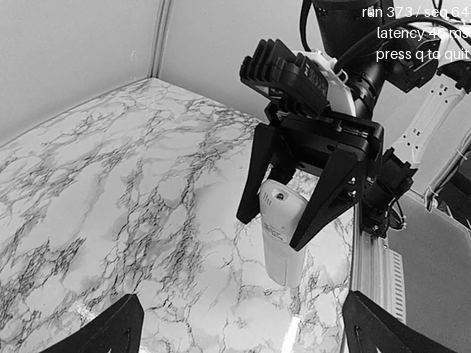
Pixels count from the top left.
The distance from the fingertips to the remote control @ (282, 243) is 0.105 m.
